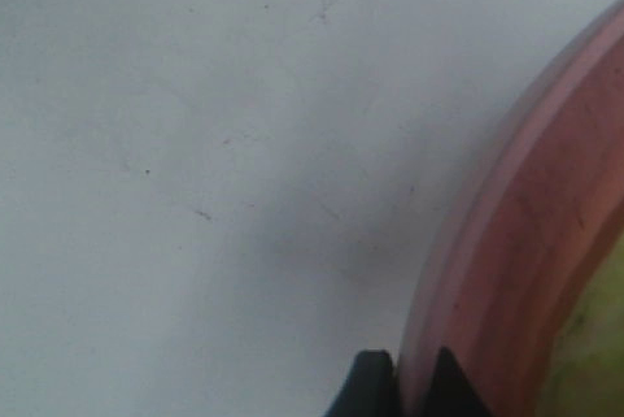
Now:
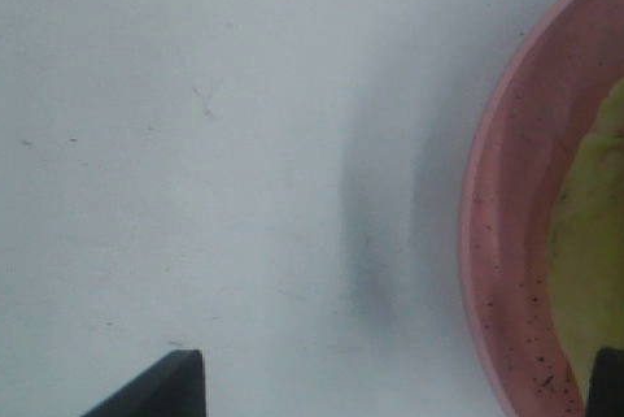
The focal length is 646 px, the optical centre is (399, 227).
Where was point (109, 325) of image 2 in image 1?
[133, 168]
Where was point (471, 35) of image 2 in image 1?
[546, 45]
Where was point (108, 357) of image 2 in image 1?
[119, 200]
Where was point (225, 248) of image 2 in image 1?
[274, 139]
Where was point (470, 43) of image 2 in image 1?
[543, 51]
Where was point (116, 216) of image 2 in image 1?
[181, 64]
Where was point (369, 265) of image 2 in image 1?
[396, 207]
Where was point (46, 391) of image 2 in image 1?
[38, 210]
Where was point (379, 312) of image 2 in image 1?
[390, 253]
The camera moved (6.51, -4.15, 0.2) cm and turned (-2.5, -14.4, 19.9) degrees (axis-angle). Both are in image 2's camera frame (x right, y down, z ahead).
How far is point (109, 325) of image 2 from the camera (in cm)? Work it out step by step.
Match in image 1: (133, 168)
Lens distortion: small
With the camera's turn undone = (133, 168) rotated by (2.5, 14.4, -19.9) degrees = (297, 206)
Shift in x = 297 − 109 = 188 px
Pixels from centre = 297 − 399 = -102 px
Depth = (focal length × move right − pixels from centre × move ahead) ÷ shift = (646 × 6.51 − (-102) × 0.2) ÷ 188 = (4205.46 − (-20.4)) ÷ 188 = 4225.86 ÷ 188 = 22.5 cm
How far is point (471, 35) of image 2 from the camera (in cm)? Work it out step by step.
Match in image 1: (546, 45)
Lens distortion: small
With the camera's turn undone = (546, 45) rotated by (2.5, 14.4, -19.9) degrees = (645, -75)
Shift in x = 645 − 471 = 174 px
Pixels from centre = 645 − 399 = 246 px
Depth = (focal length × move right − pixels from centre × move ahead) ÷ shift = (646 × 6.51 − 246 × 0.2) ÷ 174 = (4205.46 − 49.2) ÷ 174 = 4156.26 ÷ 174 = 23.9 cm
